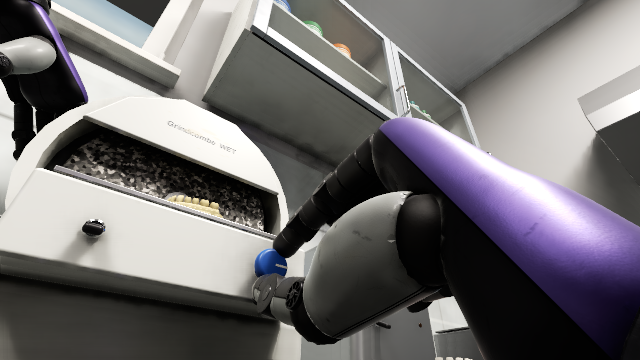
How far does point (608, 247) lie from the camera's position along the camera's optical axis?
78 millimetres

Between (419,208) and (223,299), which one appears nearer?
(419,208)

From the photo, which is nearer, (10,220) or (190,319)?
(10,220)

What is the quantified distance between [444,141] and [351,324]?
0.325 ft

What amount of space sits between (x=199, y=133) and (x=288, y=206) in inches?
23.11

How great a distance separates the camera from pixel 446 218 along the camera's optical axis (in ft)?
0.378

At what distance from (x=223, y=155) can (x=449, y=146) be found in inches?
14.12

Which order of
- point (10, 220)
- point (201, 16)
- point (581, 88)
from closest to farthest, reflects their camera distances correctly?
point (10, 220) → point (201, 16) → point (581, 88)

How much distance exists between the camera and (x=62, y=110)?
0.568m

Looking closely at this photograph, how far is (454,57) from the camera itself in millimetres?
2275

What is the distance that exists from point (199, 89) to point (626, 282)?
107.6 cm

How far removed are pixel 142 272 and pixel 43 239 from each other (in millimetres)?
65

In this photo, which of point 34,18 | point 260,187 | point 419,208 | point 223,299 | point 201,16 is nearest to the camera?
point 419,208

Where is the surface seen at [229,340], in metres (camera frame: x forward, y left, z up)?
(0.287, 0.083, -0.148)

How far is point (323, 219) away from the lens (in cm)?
27.6

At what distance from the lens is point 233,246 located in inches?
11.45

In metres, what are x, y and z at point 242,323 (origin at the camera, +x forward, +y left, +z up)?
(0.302, 0.075, -0.139)

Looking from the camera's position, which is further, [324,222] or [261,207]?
[261,207]

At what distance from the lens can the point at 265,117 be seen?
1.030 metres

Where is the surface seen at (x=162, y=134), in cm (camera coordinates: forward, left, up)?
(39.8, 20.1, 5.8)

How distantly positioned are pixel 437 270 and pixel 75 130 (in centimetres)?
41.8

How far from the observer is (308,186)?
1096 mm

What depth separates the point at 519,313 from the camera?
0.081 meters
